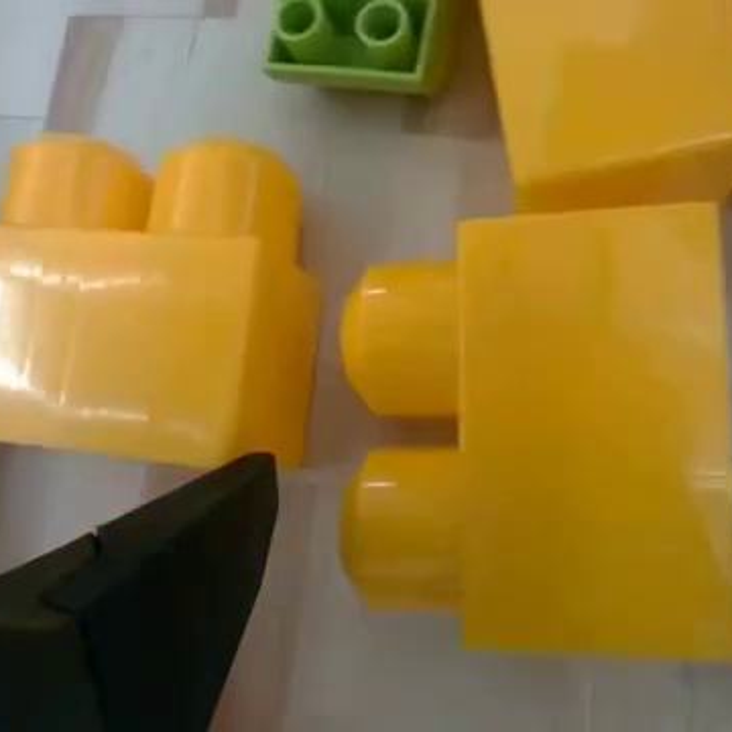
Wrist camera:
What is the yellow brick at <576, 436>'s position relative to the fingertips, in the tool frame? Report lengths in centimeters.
right: 0.8, up: 1.6, back: 1.6
